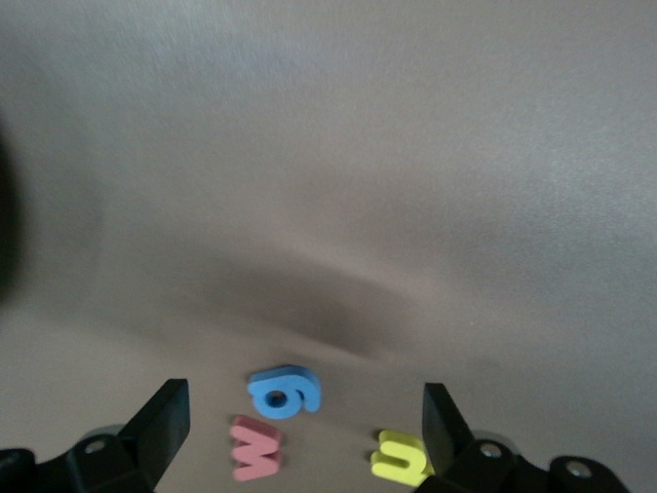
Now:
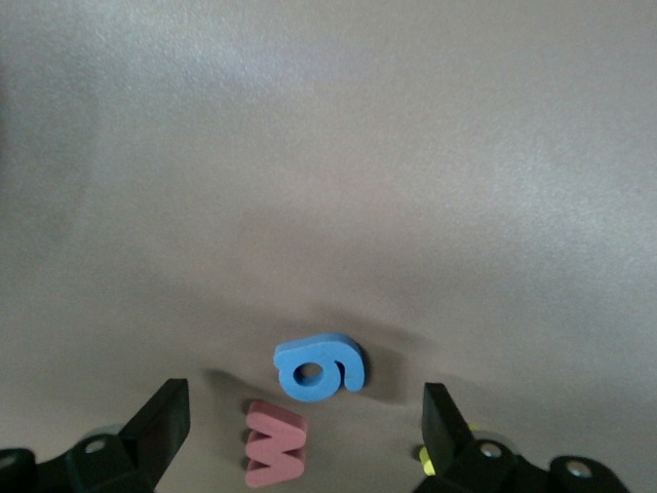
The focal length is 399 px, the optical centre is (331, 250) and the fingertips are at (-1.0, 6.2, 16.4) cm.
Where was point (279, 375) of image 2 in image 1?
[253, 399]
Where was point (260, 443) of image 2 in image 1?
[242, 448]
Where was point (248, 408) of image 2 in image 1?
[233, 421]
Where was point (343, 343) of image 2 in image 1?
[301, 376]
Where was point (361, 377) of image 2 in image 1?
[318, 401]
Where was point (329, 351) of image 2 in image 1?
[290, 382]
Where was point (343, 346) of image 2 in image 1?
[301, 378]
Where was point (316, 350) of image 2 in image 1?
[281, 381]
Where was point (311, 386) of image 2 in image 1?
[278, 407]
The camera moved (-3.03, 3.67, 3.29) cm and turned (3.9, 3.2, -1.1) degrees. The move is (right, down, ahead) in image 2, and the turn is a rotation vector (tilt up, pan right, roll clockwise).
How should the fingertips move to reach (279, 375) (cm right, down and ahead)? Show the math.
In image 1: (253, 399)
Lens distortion: small
Without the rotation = (253, 399) rotated by (-3.9, -3.2, 1.1) degrees = (224, 431)
Parallax in y = 431 − 375 = 56 px
Pixels from centre = 431 − 250 = 181 px
Depth = (focal length × move down − pixels from centre × move ahead) ÷ parallax = (399 × 3.67 − 181 × 3.29) ÷ 56 = (1464.33 − 595.49) ÷ 56 = 868.84 ÷ 56 = 15.5 cm
Right of the camera = (x − centre x) × depth ÷ focal length = (279 − 331) × 15.5 ÷ 399 = -2.0 cm
Down from the camera = (y − centre y) × depth ÷ focal length = (375 − 250) × 15.5 ÷ 399 = 4.9 cm
From the fingertips = (right, down, depth) − fingertips = (-2.0, 4.9, 15.5) − (-1.0, 6.2, 16.4) = (-1.0, -1.3, -0.9) cm
Between the fingers? maybe
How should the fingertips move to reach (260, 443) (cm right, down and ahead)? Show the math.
In image 1: (242, 448)
Lens distortion: small
Without the rotation = (242, 448) rotated by (-3.9, -3.2, 1.1) degrees = (210, 484)
Parallax in x = 210 − 260 = -50 px
Pixels from centre = 210 − 331 = -121 px
Depth = (focal length × move right − pixels from centre × move ahead) ÷ parallax = (399 × (-3.03) − (-121) × 3.29) ÷ (-50) = (-1208.97 − (-398.09)) ÷ (-50) = -810.88 ÷ (-50) = 16.2 cm
Right of the camera = (x − centre x) × depth ÷ focal length = (260 − 331) × 16.2 ÷ 399 = -2.9 cm
Down from the camera = (y − centre y) × depth ÷ focal length = (443 − 250) × 16.2 ÷ 399 = 7.8 cm
From the fingertips = (right, down, depth) − fingertips = (-2.9, 7.8, 16.2) − (-1.0, 6.2, 16.4) = (-1.9, 1.6, -0.2) cm
Between the fingers? maybe
